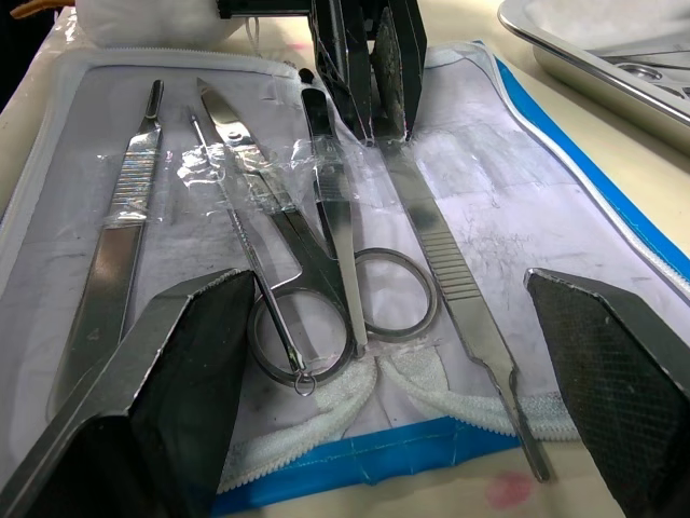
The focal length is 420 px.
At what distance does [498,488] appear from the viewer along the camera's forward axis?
7.9cm

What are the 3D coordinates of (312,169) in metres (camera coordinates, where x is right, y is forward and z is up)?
(-0.010, 0.131, 0.026)

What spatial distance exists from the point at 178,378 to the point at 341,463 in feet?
0.12

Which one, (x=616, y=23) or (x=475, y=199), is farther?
(x=616, y=23)

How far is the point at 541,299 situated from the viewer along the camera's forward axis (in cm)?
9.3

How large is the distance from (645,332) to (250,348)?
7.4 cm

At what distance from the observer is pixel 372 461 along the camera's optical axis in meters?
0.08

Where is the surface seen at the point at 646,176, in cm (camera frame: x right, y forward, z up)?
(10.5, 14.5, 2.7)

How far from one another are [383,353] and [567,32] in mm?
220

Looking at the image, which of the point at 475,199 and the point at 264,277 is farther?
the point at 475,199

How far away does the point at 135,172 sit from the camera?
0.408 ft

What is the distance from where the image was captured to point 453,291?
4.14 inches

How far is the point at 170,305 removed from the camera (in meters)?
0.07

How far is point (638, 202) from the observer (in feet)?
0.44

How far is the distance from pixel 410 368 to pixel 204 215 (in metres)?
0.07

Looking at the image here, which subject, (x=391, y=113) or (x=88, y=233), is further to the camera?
(x=391, y=113)

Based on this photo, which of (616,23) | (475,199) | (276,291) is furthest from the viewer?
(616,23)

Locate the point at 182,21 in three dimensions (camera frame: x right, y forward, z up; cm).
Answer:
(-6.5, 16.7, 9.4)

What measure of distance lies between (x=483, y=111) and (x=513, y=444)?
12.6 centimetres

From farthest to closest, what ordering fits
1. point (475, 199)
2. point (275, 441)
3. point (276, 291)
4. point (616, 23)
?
point (616, 23) > point (475, 199) > point (276, 291) > point (275, 441)

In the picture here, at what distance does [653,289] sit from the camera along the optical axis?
10.7 cm

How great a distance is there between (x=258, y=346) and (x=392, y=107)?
10.0 cm

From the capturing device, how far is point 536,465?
0.263ft
